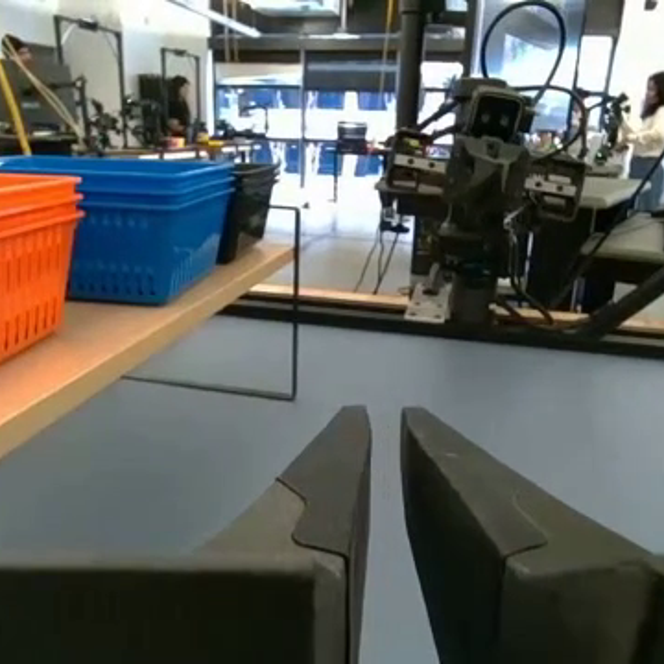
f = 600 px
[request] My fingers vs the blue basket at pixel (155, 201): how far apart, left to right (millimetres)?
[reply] Left 100 mm
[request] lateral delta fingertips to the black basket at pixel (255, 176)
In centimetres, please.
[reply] Left 6.5 cm
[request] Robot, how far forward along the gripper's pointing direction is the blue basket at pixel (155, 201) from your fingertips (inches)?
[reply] Approx. 8.3 in
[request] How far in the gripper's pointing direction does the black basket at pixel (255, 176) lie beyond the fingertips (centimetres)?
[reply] Approx. 33.6 cm
